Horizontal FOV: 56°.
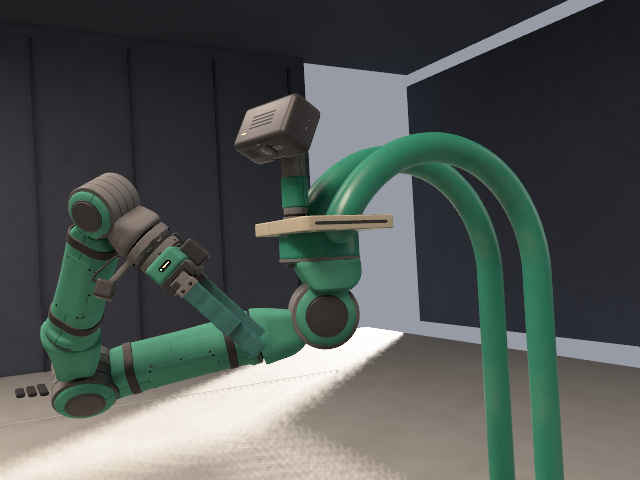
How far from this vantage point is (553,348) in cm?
128.0

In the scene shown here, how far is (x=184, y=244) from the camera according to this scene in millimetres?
811

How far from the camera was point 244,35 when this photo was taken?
870.2cm

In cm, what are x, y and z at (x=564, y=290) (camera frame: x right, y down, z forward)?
(333.1, 68.8, 817.2)

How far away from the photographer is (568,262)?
8099 millimetres

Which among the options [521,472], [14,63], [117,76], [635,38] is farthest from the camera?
[117,76]

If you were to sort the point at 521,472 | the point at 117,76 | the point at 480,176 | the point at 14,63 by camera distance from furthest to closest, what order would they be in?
1. the point at 117,76
2. the point at 14,63
3. the point at 521,472
4. the point at 480,176

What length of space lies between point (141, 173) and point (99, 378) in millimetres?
7871

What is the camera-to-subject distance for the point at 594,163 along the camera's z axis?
303.07 inches

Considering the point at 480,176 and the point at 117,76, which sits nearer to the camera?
the point at 480,176

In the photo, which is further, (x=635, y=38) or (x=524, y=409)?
(x=635, y=38)

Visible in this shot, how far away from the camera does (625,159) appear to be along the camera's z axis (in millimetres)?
7325

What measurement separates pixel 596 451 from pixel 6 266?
695.1 centimetres

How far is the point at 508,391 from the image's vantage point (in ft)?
4.60

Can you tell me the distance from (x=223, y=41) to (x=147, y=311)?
4.10 m

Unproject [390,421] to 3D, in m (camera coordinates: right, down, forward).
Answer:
(0.552, 1.420, 4.693)

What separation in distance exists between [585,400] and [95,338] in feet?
16.18

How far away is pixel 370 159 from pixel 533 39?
8.38 metres

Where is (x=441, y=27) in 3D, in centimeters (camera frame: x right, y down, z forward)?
(178.5, -312.2, 881.2)

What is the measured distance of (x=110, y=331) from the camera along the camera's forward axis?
8.18m

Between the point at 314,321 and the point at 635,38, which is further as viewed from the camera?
the point at 635,38

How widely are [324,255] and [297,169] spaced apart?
167 millimetres

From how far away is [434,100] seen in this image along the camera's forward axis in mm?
10360
